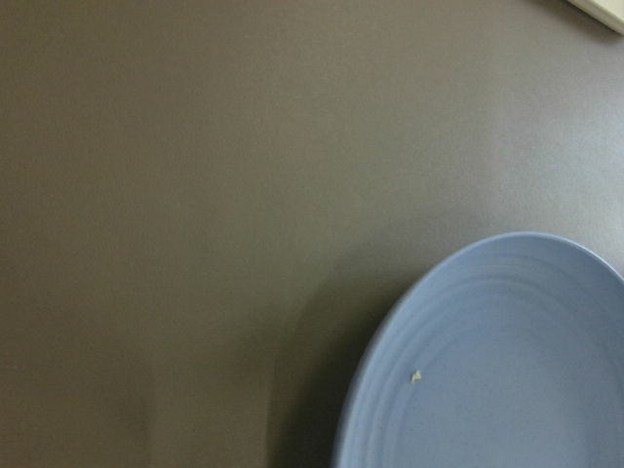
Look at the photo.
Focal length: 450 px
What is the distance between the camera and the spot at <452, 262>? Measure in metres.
Around 0.197 metres.

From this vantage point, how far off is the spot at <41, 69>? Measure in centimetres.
Maybe 16.4 centimetres.

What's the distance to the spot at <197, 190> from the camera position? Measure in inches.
It's 7.2 inches away.

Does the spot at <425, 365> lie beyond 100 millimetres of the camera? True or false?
true

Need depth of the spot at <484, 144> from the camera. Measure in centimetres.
Somewhere near 25.6 centimetres.

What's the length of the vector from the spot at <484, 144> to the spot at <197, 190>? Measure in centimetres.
My estimate is 16.4 centimetres.

